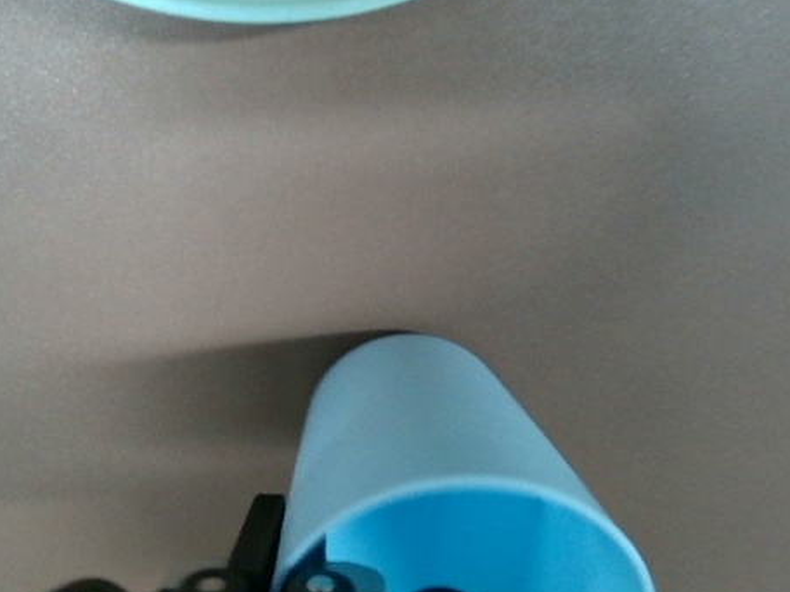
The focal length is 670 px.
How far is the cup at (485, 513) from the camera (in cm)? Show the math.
Actual size ≈ 5.9 cm
Edges: (285, 524), (600, 507)
Size in pixels = √((600 - 285)² + (524 - 507)²) = 315 px
Distance = focal length × actual size / size in pixels = 670 × 5.9 / 315 = 12.5 cm
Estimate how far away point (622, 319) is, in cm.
19.7
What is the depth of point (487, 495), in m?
0.192
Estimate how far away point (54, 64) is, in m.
0.162
